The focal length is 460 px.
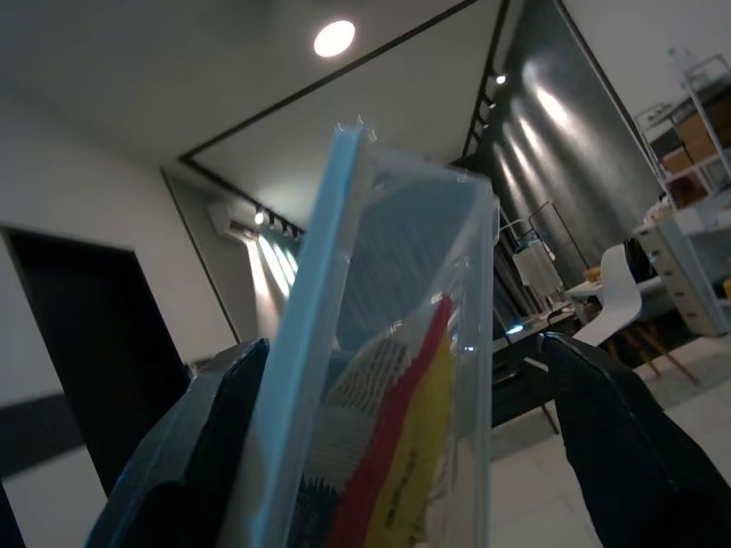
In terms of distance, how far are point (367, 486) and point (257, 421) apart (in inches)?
1.16

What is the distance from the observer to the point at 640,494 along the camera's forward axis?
0.071 m

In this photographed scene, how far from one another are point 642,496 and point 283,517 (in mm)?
55

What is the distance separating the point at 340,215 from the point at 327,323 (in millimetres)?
25

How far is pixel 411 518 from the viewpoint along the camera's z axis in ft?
0.315

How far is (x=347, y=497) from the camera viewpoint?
9.0 centimetres

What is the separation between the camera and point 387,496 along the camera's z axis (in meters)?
0.095

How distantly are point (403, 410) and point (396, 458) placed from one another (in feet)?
0.035

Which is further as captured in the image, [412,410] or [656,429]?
[412,410]

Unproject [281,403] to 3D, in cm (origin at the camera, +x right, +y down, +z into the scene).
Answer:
(-1.4, 2.3, 7.8)

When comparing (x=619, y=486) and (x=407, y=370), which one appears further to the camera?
(x=407, y=370)

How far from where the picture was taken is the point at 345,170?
4.10 inches

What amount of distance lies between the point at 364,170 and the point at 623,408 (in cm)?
7.3

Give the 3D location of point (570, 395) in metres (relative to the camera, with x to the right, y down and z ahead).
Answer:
(0.043, 0.026, 0.096)

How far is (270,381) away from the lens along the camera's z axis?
0.081 metres

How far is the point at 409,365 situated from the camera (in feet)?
0.362

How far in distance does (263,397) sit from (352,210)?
1.76 inches

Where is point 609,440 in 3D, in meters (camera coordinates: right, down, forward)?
(0.042, 0.029, 0.079)

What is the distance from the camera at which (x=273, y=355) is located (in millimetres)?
84

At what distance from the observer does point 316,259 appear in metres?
0.090
